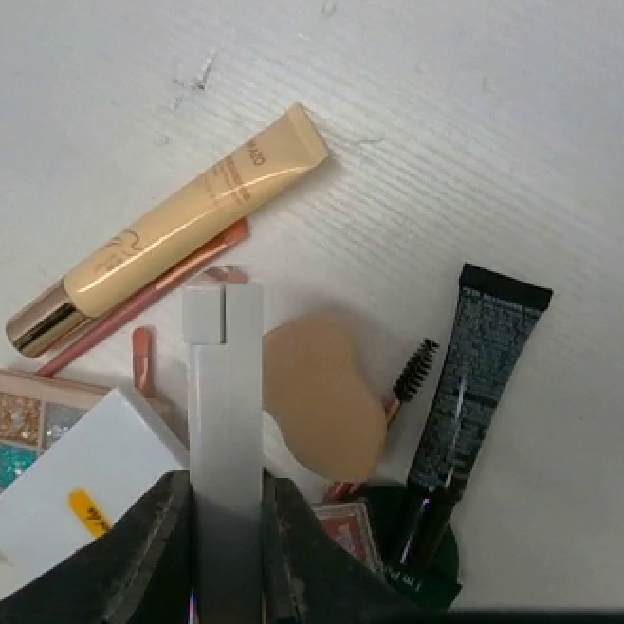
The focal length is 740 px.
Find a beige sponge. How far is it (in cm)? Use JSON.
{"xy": [317, 395], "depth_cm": 23.2}
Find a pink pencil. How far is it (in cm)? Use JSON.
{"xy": [238, 232], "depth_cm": 24.8}
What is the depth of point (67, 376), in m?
0.275
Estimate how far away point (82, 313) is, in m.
0.254
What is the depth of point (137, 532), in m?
0.108
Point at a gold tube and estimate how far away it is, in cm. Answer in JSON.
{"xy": [285, 152], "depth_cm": 23.1}
